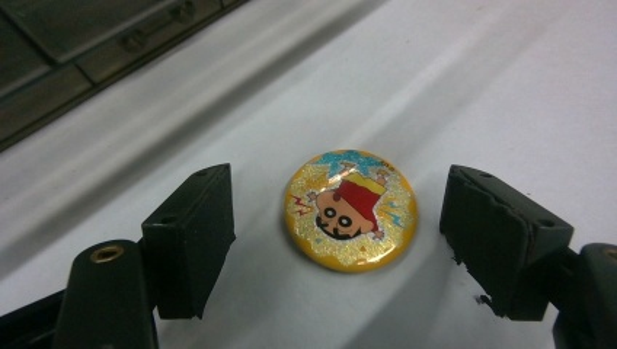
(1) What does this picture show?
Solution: It shows a shiny round cartoon badge on a white surface between the two black fingers of a gripper.
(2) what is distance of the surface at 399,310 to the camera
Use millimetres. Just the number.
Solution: 95
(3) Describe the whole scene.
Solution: A round, glossy badge with a cartoon character on a glittery yellow background lies on a plain white surface. Two black gripper fingers reach in from the left and right, one on each side of it. Something dark with a panelled look is blurred in the top left corner.
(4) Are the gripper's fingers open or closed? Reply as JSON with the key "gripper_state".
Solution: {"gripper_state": "open"}
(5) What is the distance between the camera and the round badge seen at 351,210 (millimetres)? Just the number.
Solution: 103
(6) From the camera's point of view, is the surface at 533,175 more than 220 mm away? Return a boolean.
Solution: False
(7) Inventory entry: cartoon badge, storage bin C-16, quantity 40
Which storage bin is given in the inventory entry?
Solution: Bin C-16
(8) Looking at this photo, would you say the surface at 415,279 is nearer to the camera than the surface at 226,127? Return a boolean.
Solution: True
